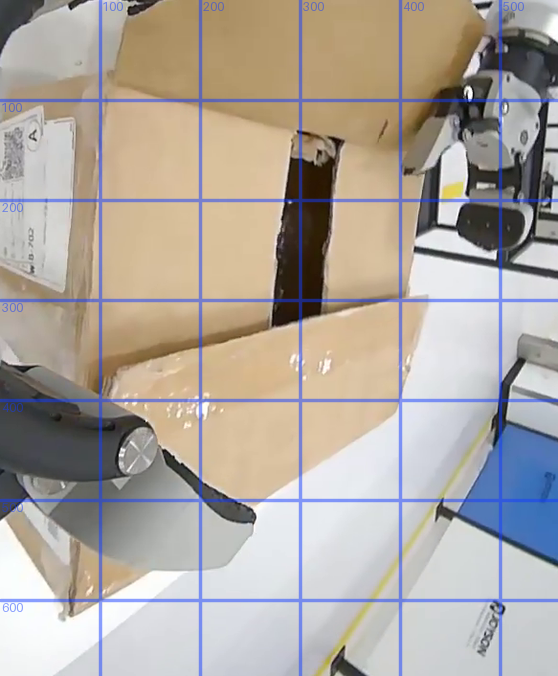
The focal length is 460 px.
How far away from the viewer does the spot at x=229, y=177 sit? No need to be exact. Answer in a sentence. Seen from the camera, the spot at x=229, y=177 lies at a depth of 9 inches.
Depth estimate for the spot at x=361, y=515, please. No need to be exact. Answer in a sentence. Looking through the camera, the spot at x=361, y=515 is about 104 inches away.
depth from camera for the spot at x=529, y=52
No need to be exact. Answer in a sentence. The distance from the camera to the spot at x=529, y=52 is 12 inches.
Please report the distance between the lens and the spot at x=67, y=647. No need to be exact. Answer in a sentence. The photo places the spot at x=67, y=647 at a depth of 18 inches.
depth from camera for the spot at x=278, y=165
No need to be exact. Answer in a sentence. In this image, the depth of the spot at x=278, y=165 is roughly 10 inches.
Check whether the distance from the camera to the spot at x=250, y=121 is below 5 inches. no
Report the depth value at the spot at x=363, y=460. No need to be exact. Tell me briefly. The spot at x=363, y=460 sits 98 inches from the camera.
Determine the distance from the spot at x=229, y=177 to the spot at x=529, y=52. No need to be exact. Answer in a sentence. From the spot at x=229, y=177 to the spot at x=529, y=52 it is 10 inches.
